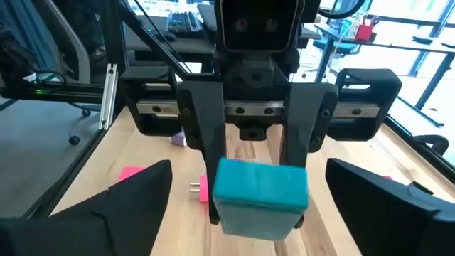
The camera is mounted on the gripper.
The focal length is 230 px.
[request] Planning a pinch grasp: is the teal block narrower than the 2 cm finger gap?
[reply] no
